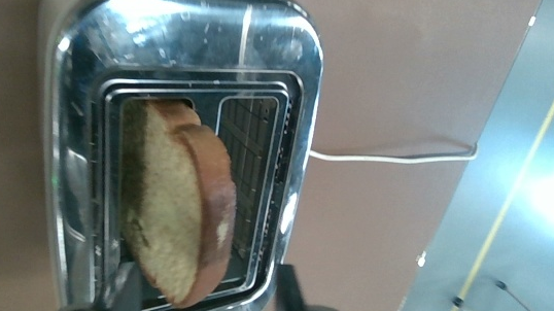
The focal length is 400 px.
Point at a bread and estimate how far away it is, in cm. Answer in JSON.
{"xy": [177, 184], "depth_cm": 19.0}
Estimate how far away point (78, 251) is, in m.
0.215
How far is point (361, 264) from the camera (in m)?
0.664
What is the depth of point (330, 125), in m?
0.508
